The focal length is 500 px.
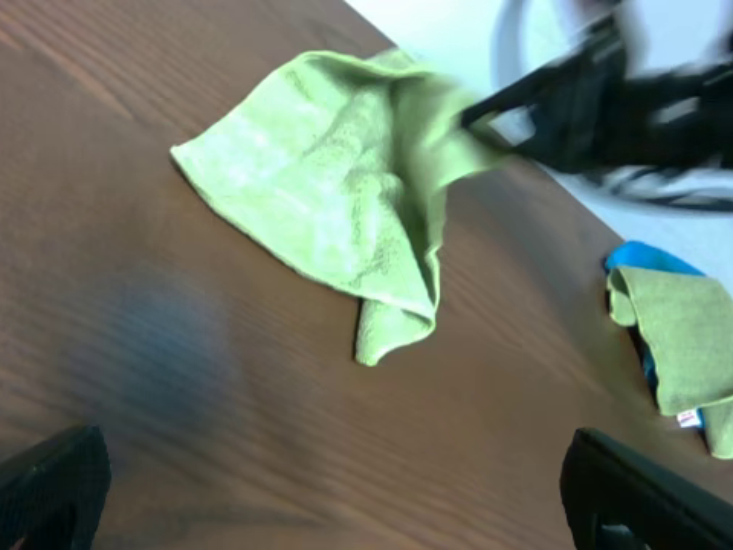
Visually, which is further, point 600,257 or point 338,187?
point 600,257

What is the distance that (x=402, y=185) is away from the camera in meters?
0.39

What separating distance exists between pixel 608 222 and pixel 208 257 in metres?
0.73

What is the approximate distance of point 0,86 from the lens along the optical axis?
0.23 metres

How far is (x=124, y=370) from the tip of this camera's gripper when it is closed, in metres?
0.16

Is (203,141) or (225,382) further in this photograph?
(203,141)

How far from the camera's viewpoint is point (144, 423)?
209mm

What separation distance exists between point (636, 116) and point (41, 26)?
0.34 metres

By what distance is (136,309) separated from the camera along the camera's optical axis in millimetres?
230

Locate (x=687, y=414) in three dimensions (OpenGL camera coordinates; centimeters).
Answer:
(38.1, -16.6, -61.3)

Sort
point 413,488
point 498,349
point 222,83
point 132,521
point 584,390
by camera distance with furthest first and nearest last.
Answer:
point 584,390 > point 498,349 > point 222,83 > point 413,488 > point 132,521

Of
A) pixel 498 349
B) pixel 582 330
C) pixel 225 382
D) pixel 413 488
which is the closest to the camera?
pixel 225 382

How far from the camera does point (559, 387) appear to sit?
46.1 cm

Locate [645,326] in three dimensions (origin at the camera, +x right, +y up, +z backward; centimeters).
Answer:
(33.8, -6.3, -62.7)

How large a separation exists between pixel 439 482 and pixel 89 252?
9.42 inches

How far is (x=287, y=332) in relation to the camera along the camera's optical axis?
285 millimetres

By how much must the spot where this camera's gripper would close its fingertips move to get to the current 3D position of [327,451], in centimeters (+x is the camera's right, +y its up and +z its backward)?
(-1.3, -6.1, -17.1)

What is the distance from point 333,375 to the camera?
0.29 metres

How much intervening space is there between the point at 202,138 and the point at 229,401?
0.16m

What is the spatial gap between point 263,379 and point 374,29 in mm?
463

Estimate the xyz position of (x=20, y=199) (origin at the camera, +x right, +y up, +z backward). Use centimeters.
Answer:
(-16.0, 3.5, -21.6)

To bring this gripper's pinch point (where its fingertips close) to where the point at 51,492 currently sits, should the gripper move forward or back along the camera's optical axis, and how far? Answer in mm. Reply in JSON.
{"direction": "back", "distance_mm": 21}

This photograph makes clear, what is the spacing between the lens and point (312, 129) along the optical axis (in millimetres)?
366

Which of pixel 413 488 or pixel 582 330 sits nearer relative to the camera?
pixel 413 488

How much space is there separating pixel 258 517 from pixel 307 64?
306 mm

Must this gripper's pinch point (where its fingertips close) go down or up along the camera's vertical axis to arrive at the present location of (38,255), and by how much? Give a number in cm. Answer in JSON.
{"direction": "up", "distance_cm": 4.2}

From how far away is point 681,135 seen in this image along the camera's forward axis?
0.28m
